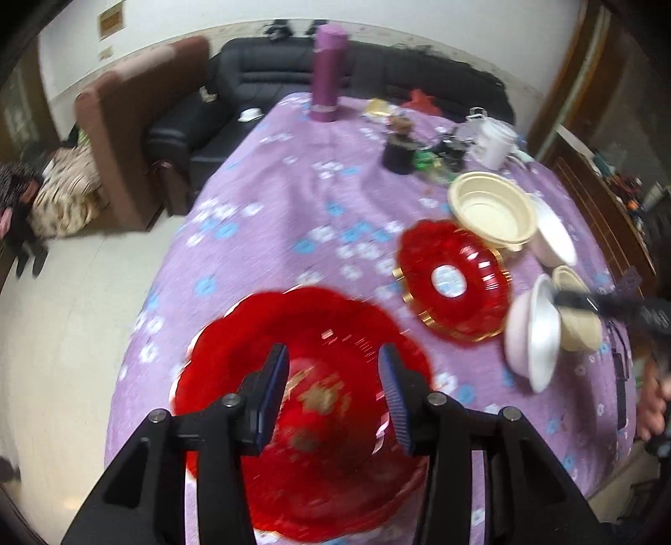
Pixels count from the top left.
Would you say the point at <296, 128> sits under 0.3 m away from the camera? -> No.
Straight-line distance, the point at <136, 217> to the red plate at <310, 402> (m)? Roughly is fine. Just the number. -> 1.40
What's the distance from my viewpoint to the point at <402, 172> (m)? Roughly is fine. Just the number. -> 0.38
